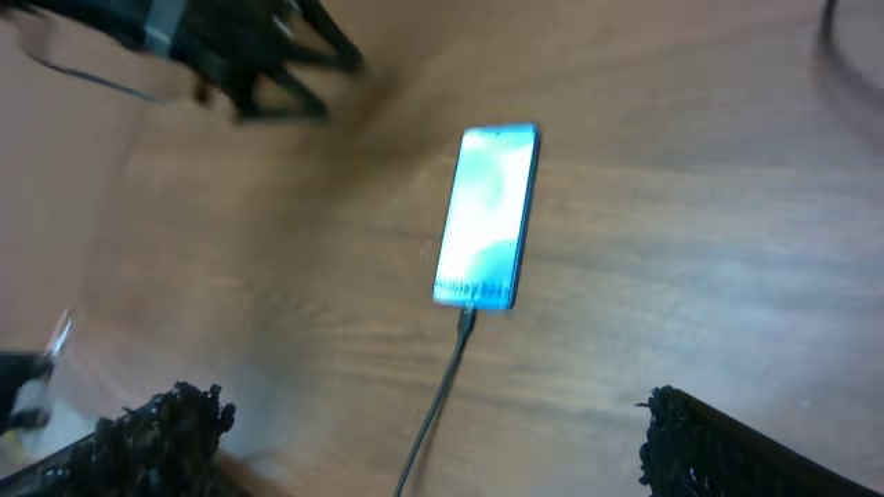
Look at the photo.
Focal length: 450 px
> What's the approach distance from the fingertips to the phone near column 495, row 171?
31.3 centimeters
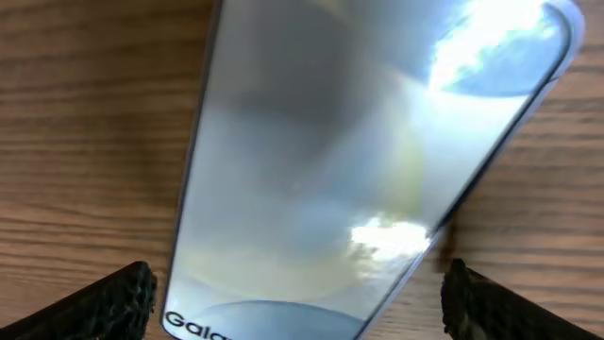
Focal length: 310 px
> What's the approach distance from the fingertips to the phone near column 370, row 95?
1.2 centimeters
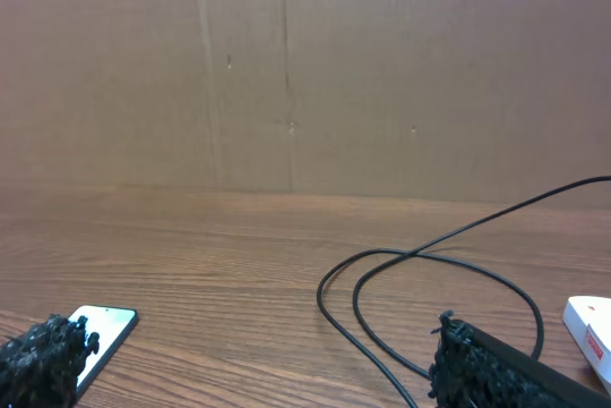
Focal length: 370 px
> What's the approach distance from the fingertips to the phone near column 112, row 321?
22.0 centimeters
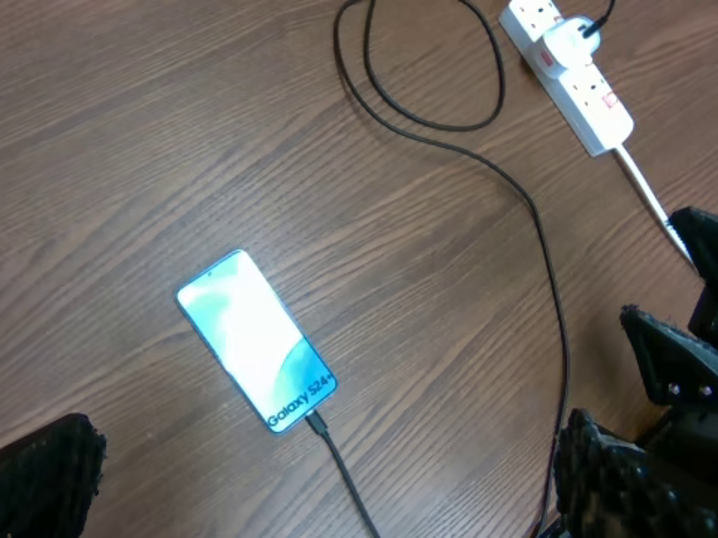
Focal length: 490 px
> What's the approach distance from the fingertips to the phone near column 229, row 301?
31.3 centimeters
